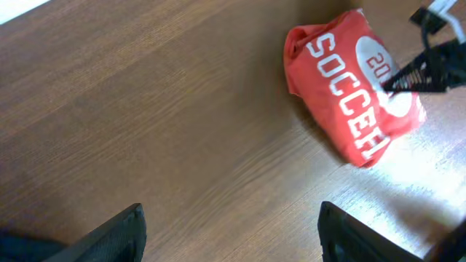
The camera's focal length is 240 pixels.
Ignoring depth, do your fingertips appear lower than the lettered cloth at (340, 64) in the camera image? yes
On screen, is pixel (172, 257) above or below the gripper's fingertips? below
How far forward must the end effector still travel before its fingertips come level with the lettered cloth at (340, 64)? 0.312 m
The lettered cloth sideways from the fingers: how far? 0.169 m right
